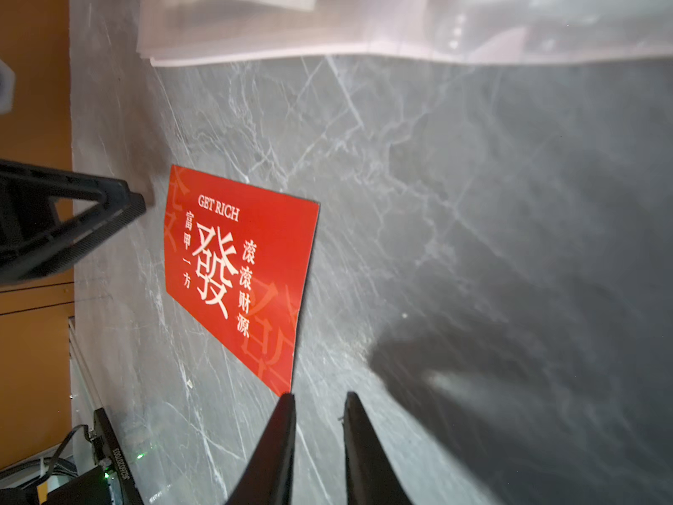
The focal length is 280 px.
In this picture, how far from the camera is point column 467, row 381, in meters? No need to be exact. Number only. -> 0.09
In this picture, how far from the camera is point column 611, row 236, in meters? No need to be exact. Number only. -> 0.07
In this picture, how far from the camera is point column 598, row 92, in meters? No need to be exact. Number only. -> 0.07
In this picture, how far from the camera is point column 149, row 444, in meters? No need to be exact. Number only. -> 0.27
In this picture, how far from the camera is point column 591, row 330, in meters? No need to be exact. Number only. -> 0.07
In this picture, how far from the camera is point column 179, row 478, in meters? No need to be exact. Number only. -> 0.23
